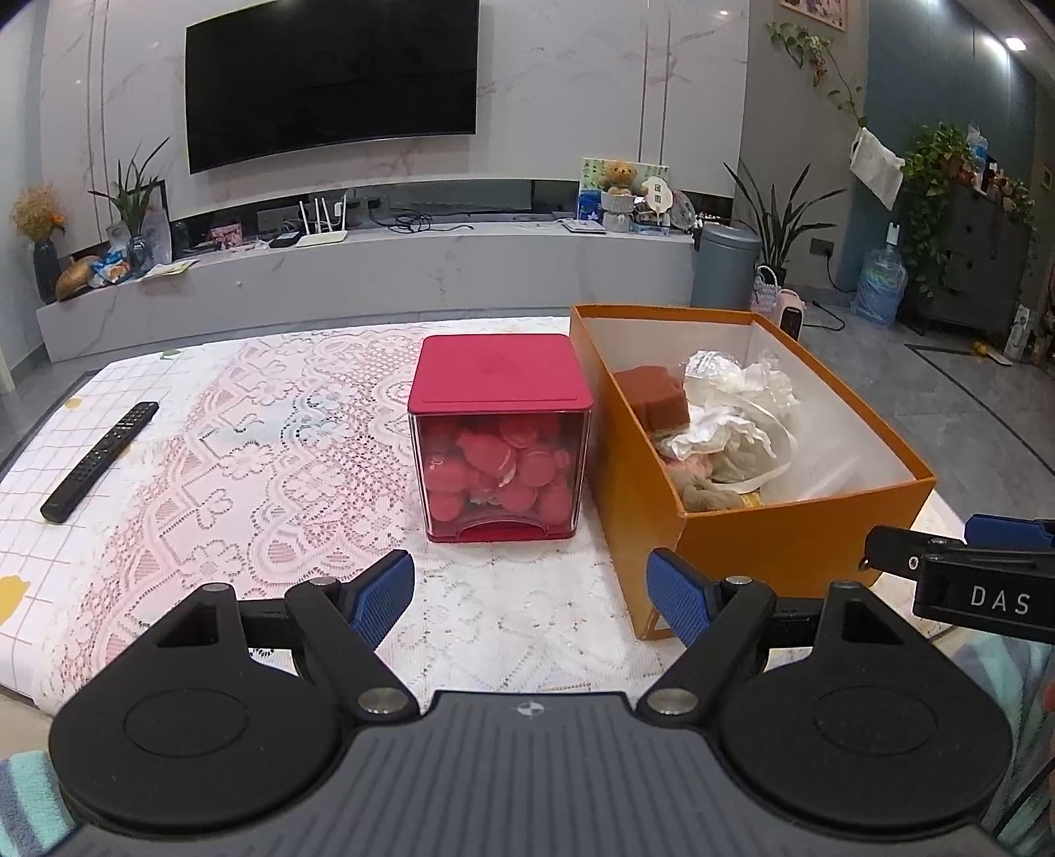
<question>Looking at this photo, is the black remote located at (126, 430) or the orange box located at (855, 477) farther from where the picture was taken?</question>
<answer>black remote</answer>
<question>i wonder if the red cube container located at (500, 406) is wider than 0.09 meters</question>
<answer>Yes</answer>
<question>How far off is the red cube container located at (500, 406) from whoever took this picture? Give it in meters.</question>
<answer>0.295</answer>
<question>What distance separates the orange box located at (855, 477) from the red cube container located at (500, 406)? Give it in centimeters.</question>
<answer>27.9</answer>
